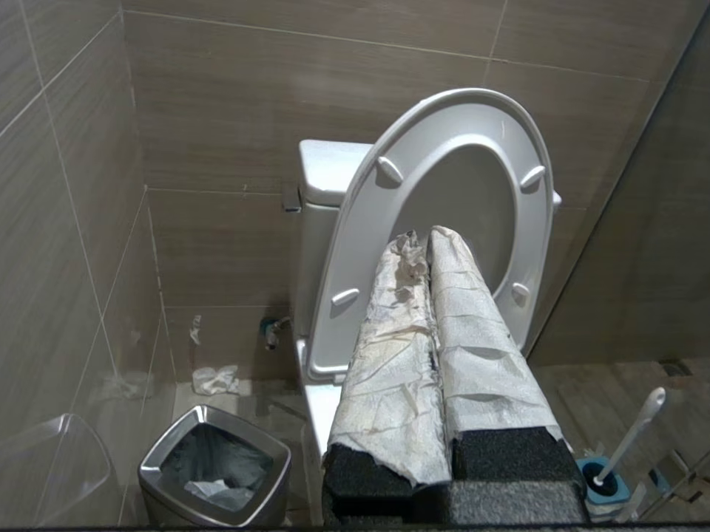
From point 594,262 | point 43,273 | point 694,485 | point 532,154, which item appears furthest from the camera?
point 594,262

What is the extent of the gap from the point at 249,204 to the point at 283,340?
410 millimetres

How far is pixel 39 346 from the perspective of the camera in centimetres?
47.9

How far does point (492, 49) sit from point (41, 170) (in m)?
0.731

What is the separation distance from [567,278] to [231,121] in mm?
878

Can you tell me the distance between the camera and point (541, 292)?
1248 mm

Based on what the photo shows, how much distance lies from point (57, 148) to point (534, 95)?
2.622ft

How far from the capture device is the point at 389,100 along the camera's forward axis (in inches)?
35.09

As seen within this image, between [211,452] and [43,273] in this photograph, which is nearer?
[43,273]

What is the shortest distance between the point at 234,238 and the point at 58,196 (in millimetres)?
512

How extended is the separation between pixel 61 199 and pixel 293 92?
0.456 meters

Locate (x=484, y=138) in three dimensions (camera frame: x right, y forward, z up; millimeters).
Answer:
(174, 643, 172)

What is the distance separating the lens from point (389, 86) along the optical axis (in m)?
0.875

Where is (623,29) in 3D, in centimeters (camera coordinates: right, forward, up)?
(49.1, 86.3, 43.5)

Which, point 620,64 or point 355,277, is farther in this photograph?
point 620,64

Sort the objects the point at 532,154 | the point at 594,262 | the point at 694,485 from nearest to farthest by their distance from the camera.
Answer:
the point at 532,154
the point at 694,485
the point at 594,262

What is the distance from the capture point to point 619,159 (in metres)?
1.032

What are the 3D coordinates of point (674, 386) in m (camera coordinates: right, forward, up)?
(0.617, 0.897, -0.233)

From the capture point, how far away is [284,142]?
2.998ft

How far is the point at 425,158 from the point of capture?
64.3 cm

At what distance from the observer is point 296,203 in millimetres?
728

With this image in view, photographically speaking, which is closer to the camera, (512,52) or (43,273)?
(43,273)

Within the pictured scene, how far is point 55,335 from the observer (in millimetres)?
516
